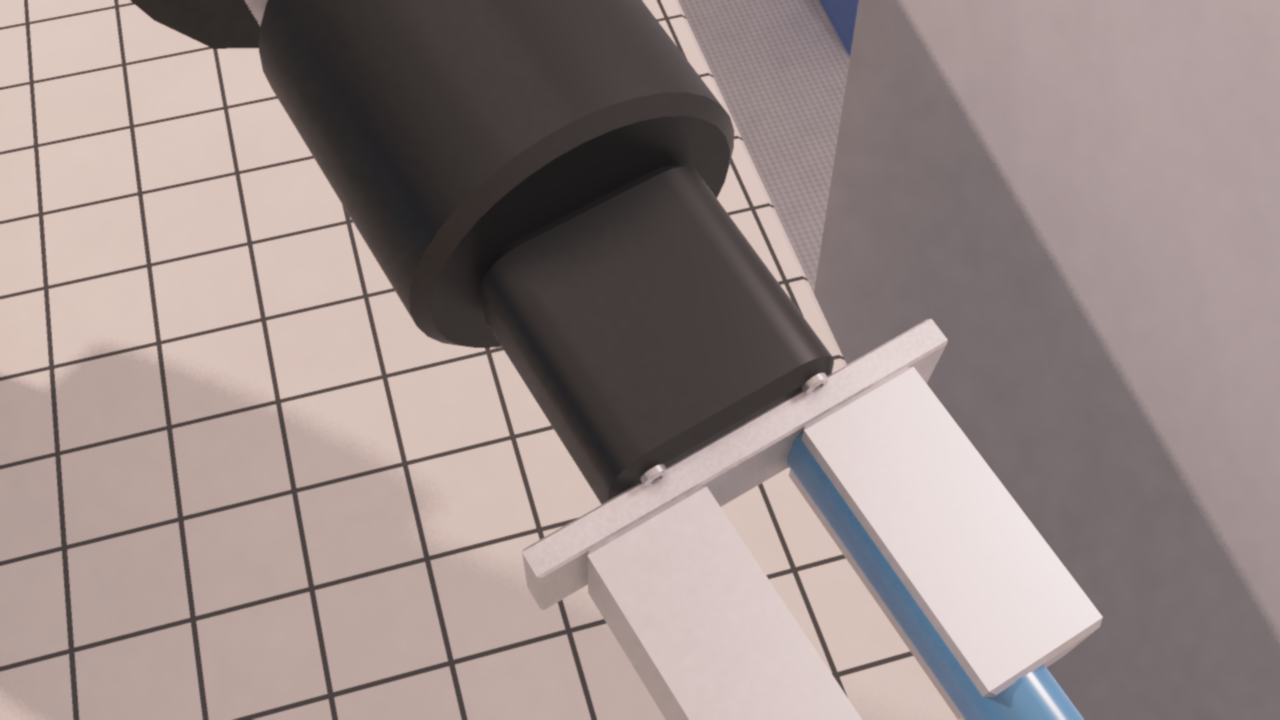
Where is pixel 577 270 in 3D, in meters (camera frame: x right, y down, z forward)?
(-0.011, -0.016, 0.263)

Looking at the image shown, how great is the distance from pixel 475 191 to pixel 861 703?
25.9cm

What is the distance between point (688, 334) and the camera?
258 mm

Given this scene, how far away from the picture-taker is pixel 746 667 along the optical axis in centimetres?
23.7

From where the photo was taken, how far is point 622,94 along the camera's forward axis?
0.838 feet

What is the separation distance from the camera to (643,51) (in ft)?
0.87

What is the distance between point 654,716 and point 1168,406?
1.359ft

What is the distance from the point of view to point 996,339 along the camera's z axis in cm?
94.1

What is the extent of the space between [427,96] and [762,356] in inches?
2.98

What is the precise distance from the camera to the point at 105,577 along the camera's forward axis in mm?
474

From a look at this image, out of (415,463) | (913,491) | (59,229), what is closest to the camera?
(913,491)

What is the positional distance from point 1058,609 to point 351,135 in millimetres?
152

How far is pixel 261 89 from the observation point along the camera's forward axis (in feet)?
1.99

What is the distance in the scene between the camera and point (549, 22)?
260 mm

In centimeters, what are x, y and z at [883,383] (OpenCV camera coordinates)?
(4.4, 0.4, 25.9)

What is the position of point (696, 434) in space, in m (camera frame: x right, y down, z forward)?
(0.010, 0.013, 0.251)

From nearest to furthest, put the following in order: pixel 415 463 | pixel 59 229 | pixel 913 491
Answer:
pixel 913 491 → pixel 415 463 → pixel 59 229

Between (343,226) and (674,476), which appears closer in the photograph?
(674,476)

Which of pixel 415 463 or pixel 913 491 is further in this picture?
pixel 415 463

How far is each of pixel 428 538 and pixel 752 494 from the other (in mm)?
110

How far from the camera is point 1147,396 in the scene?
767 millimetres

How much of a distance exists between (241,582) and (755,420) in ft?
0.89

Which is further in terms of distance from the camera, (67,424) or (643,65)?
(67,424)
